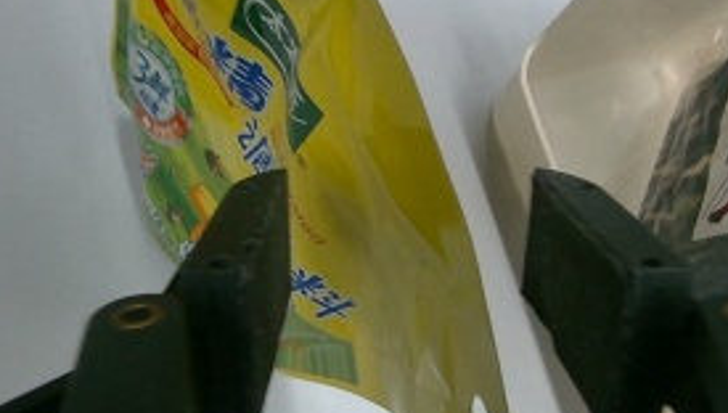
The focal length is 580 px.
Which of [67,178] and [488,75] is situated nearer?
[67,178]

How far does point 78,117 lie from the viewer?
0.257m

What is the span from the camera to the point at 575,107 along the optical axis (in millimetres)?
311

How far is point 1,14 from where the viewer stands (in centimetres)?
26.0

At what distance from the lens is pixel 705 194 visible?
0.725 ft

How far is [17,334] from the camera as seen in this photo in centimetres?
23.2

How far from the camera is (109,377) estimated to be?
0.059m

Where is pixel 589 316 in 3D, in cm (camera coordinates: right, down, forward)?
(3.0, 1.5, 7.9)

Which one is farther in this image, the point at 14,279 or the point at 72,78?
the point at 72,78

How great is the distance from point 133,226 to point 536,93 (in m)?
0.211

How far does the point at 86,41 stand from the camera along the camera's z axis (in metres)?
0.266

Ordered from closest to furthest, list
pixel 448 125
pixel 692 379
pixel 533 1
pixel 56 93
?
pixel 692 379
pixel 56 93
pixel 448 125
pixel 533 1

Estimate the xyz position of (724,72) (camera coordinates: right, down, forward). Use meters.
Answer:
(0.156, -0.058, 0.245)

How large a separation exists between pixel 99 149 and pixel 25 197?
0.036 metres

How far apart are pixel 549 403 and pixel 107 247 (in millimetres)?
211

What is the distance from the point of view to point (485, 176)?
29.3cm
